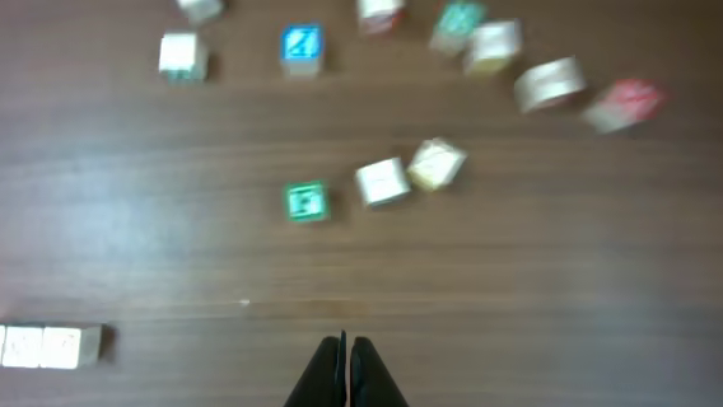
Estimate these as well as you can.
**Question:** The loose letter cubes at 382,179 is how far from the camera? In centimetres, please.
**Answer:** 33.7 centimetres.

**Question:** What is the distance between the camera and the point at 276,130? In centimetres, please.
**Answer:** 37.1 centimetres.

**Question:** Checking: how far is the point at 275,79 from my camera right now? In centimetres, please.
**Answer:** 37.9 centimetres.

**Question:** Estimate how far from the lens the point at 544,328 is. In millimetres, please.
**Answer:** 352 millimetres.

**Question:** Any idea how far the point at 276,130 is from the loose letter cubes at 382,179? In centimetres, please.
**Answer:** 11.0 centimetres.

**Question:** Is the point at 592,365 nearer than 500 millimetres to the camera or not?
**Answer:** Yes.

